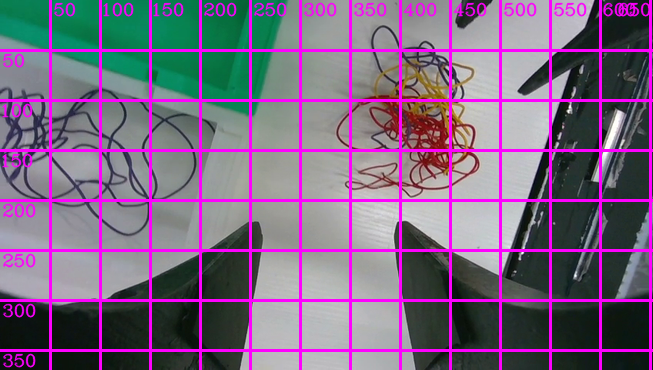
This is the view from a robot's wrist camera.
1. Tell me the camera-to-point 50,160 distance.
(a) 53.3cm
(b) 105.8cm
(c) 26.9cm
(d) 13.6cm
c
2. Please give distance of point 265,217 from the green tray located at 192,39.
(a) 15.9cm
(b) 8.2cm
a
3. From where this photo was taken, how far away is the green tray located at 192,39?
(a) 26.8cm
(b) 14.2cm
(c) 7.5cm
a
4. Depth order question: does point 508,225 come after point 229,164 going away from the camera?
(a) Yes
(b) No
a
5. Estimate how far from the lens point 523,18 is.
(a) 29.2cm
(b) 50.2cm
a
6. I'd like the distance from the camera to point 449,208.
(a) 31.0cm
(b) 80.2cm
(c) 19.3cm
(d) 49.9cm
a
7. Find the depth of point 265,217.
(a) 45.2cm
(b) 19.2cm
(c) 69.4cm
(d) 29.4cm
d
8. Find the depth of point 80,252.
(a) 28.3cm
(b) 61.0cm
a
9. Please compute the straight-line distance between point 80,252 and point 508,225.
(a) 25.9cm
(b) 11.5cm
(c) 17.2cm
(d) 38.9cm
d
